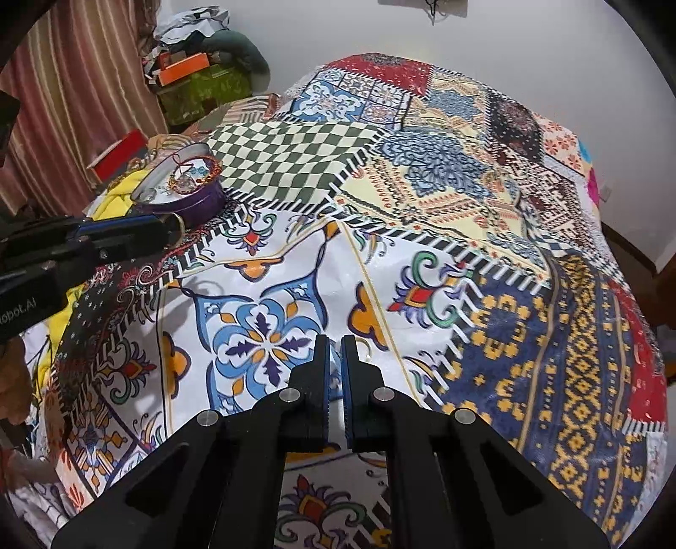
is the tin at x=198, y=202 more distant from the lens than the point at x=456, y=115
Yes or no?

no

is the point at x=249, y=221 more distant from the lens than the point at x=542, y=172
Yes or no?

no

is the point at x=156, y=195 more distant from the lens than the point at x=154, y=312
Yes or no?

yes

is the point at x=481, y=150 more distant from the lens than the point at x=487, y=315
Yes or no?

yes

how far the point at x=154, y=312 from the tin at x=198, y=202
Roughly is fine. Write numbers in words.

ninety-nine millimetres

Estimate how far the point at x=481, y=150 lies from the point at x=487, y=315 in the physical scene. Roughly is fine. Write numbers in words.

two hundred twenty-eight millimetres

